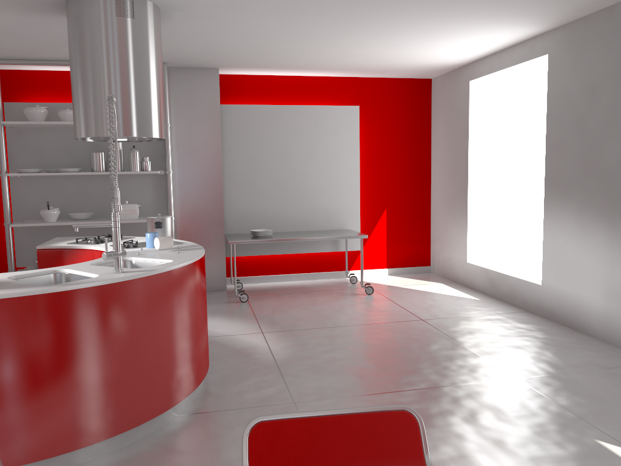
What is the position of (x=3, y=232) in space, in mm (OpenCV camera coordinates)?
(-3536, -10, 6190)

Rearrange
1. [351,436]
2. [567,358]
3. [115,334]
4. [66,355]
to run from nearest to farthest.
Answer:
[351,436], [66,355], [115,334], [567,358]

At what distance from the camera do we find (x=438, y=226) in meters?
7.09

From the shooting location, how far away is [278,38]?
4.88 m

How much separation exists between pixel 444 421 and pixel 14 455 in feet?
7.01

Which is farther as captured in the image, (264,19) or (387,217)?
(387,217)

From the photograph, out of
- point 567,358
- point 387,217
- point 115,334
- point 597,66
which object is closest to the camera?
point 115,334

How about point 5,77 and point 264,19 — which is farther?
point 5,77

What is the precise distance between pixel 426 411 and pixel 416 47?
3635 mm

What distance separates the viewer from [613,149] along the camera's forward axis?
411 cm

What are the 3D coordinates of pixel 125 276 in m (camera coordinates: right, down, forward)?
(-0.92, 0.22, 2.67)

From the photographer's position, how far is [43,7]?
3883 millimetres

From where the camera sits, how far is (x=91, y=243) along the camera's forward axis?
4011mm

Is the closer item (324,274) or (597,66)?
(597,66)

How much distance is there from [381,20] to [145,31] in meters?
1.86

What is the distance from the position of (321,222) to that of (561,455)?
440 centimetres

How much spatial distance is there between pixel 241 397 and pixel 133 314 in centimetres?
99

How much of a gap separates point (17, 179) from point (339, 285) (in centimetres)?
386

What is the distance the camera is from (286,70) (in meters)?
6.36

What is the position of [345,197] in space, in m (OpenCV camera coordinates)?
(0.44, -0.44, 6.71)

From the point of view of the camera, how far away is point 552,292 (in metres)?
4.88

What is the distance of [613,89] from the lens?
4084 millimetres

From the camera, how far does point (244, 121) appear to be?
636 centimetres
